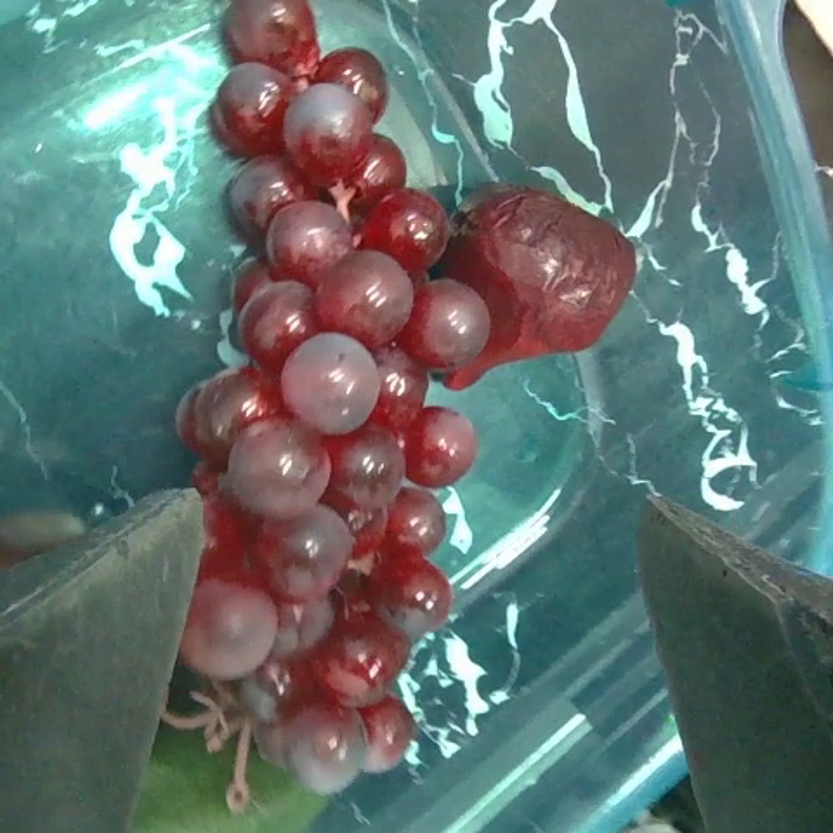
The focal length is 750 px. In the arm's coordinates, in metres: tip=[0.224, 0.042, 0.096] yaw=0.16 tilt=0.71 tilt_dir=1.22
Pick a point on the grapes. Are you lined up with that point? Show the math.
Grapes: at (321, 434)
Going straight down, the gripper lands at: (385, 484)
Error right in the image ≈ -0.014 m
Error up in the image ≈ 0.013 m
Image right, in the arm's axes = (cos(yaw), sin(yaw)) = (cos(0.16), sin(0.16)) = (0.987, 0.159)
Image up, in the arm's axes = (-sin(yaw), cos(yaw)) = (-0.159, 0.987)
Move = error right × image right + error up × image up = -0.014 × (0.987, 0.159) + 0.013 × (-0.159, 0.987) = (-0.016, 0.011) m
Goal = tip + move = (0.224, 0.042) + (-0.016, 0.011) = (0.208, 0.053) m
Distance to move = √((-0.016)² + 0.011²) = 0.019 m
Lined up (within 0.02 m)? 0.019 < 0.02, so yes
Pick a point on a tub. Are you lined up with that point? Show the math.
Tub: at (816, 347)
Going straight down, the gripper lands at: (385, 484)
Error right in the image ≈ 0.105 m
Error up in the image ≈ 0.027 m
Image right, in the arm's axes = (cos(yaw), sin(yaw)) = (cos(0.16), sin(0.16)) = (0.987, 0.159)
Image up, in the arm's axes = (-sin(yaw), cos(yaw)) = (-0.159, 0.987)
Move = error right × image right + error up × image up = 0.105 × (0.987, 0.159) + 0.027 × (-0.159, 0.987) = (0.099, 0.043) m
Goal = tip + move = (0.224, 0.042) + (0.099, 0.043) = (0.323, 0.085) m
Distance to move = √(0.099² + 0.043²) = 0.108 m
Lined up (within 0.02 m)? 0.108 ≥ 0.02, so no
